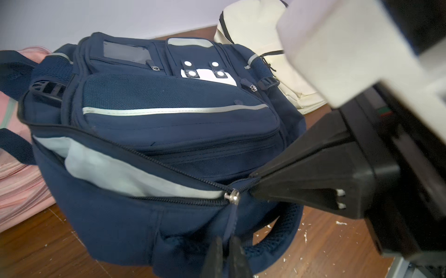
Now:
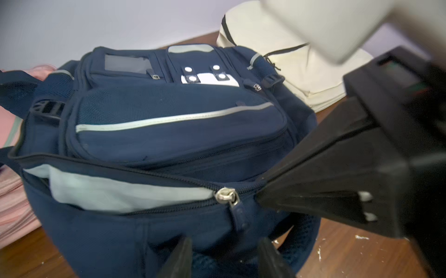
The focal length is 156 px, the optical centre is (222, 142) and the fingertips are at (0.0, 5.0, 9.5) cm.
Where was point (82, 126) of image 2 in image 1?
[89, 108]
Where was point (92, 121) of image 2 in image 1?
[98, 105]
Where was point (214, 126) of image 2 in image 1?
[215, 121]
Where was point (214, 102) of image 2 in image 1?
[213, 98]
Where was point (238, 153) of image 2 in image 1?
[236, 147]
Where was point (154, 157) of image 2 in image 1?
[160, 144]
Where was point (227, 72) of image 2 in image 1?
[225, 70]
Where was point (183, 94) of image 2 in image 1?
[184, 88]
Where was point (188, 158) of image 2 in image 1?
[191, 148]
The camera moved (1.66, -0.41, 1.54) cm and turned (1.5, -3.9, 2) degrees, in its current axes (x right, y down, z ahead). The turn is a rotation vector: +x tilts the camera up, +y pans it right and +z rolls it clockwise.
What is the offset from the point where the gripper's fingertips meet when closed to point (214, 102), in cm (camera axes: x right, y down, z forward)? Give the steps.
Same point in image 1: (213, 98)
Lens distortion: small
Corrected for the turn = (213, 98) rotated by (-1.5, 3.9, -2) degrees = (222, 103)
Parallax in x = 222 - 214 = 8 px, too small to triangulate
Depth ≈ 19.8 cm
Right of the camera ≈ -1.0 cm
Down from the camera ≈ -4.9 cm
Offset = (right, down, depth) - fingertips = (-1.0, -4.9, 19.8) - (0.0, 5.0, 9.5) = (-1.0, -9.9, 10.3) cm
Between the fingers? no
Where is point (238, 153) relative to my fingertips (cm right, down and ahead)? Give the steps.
Same point in image 1: (236, 147)
Lens distortion: small
Corrected for the turn = (236, 147) rotated by (-1.5, 3.9, -2) degrees = (247, 150)
Parallax in x = 247 - 238 = 9 px, too small to triangulate
Depth ≈ 16.9 cm
Right of the camera ≈ 1.8 cm
Down from the camera ≈ 1.0 cm
Offset = (right, down, depth) - fingertips = (1.8, 1.0, 16.9) - (0.0, 5.0, 9.5) = (1.8, -4.0, 7.4) cm
Between the fingers? no
